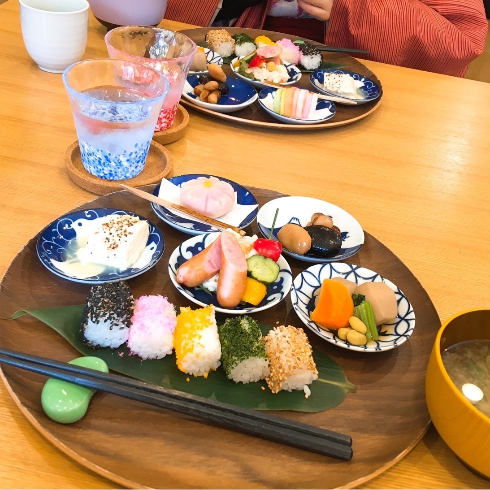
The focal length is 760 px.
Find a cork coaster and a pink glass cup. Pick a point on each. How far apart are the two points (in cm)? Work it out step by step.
Cork coaster: pixel (106, 186), depth: about 68.6 cm
Pink glass cup: pixel (157, 58), depth: about 81.4 cm
Difference across the image: about 15.1 cm
Depth difference = 81.4 - 68.6 = 12.8 cm
Straight-line distance = sqrt(difference across the image^2 + depth difference^2) = sqrt(15.1^2 + 12.8^2) = 19.8 cm
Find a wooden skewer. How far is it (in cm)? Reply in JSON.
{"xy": [183, 209], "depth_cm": 66.1}
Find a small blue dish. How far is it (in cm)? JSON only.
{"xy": [75, 238], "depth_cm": 62.1}
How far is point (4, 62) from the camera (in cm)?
85.7
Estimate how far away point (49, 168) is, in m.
0.71
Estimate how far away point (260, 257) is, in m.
0.62
